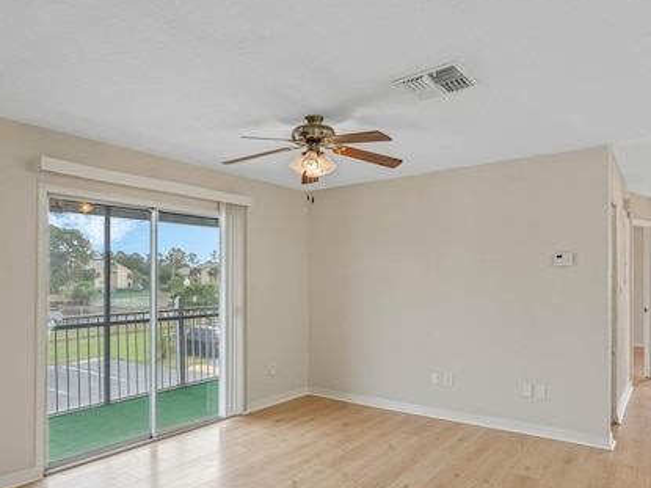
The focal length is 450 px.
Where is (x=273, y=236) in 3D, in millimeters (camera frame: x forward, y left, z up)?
(5175, 602, 79)

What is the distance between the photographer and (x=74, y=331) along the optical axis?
354 cm

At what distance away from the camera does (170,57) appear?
229 cm

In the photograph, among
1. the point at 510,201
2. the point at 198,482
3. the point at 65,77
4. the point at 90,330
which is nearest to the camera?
the point at 65,77

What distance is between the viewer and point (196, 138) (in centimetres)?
354

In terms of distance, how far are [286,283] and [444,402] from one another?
215 cm

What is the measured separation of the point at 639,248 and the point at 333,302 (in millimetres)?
5883

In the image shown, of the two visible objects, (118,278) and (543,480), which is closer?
(543,480)

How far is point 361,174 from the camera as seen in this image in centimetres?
485

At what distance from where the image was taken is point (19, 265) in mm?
3033

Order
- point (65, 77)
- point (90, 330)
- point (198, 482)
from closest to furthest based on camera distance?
1. point (65, 77)
2. point (198, 482)
3. point (90, 330)

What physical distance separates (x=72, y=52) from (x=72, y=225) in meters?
1.64

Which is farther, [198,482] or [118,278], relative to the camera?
[118,278]

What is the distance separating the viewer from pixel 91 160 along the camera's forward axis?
3508 mm

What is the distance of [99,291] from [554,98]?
357 cm

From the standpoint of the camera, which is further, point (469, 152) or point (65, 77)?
point (469, 152)

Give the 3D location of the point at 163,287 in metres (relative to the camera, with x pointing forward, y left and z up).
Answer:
(4.08, 1.49, -0.41)

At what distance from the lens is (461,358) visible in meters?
4.48

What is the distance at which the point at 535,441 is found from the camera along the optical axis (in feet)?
12.8

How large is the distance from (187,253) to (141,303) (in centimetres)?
67

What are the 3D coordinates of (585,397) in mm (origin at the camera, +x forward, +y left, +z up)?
(3868, -2183, -1304)

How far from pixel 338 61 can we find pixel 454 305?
296 centimetres

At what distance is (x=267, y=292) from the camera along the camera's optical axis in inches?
198
